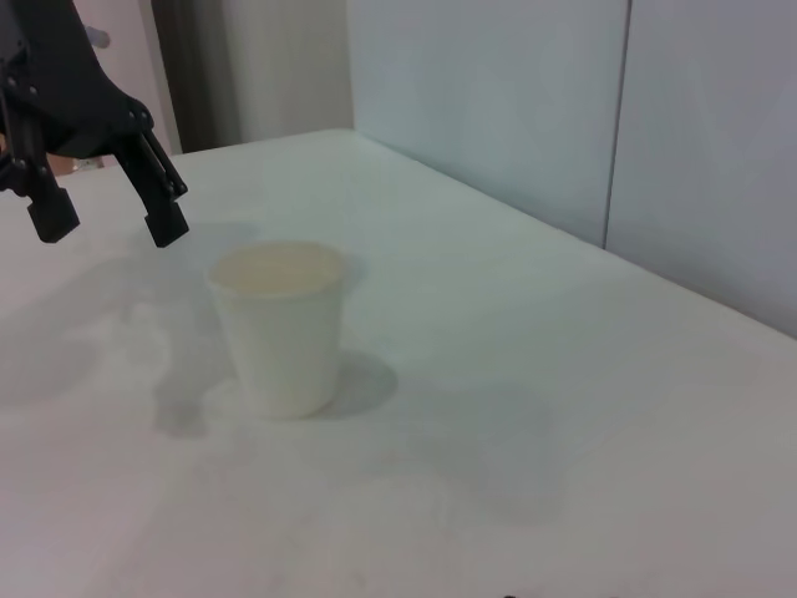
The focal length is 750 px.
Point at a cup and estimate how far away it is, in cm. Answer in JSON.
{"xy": [297, 361], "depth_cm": 39.7}
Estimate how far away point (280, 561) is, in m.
0.329
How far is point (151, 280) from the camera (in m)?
0.580
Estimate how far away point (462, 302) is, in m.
0.535
